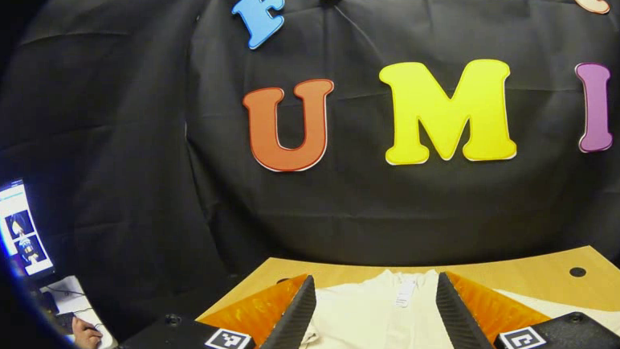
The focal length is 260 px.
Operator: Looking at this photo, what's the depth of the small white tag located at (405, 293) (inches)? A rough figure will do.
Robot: 21 inches
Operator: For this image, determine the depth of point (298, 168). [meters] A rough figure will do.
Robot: 0.75 meters
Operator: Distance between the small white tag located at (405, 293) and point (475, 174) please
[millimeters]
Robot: 386 millimeters
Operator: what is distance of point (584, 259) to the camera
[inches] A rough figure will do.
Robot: 14 inches
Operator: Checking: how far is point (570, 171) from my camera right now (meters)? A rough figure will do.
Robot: 0.42 meters
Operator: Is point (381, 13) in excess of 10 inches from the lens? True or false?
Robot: true
